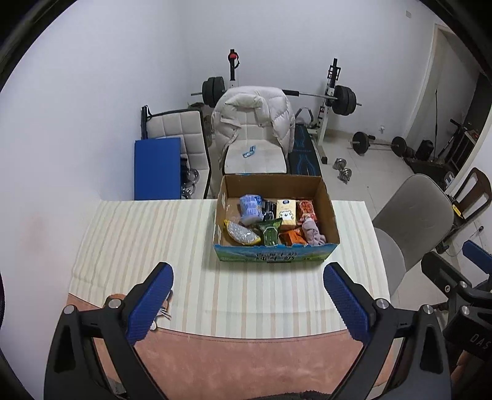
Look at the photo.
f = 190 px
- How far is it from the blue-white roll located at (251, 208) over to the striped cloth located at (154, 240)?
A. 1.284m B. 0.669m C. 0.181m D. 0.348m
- D. 0.348m
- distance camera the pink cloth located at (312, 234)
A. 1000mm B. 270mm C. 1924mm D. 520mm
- D. 520mm
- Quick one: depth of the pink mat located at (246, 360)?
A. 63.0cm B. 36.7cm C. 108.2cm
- B. 36.7cm
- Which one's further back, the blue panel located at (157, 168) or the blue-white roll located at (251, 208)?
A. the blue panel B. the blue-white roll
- A. the blue panel
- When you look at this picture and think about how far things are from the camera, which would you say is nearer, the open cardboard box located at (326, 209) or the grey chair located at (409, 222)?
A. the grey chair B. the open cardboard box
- B. the open cardboard box
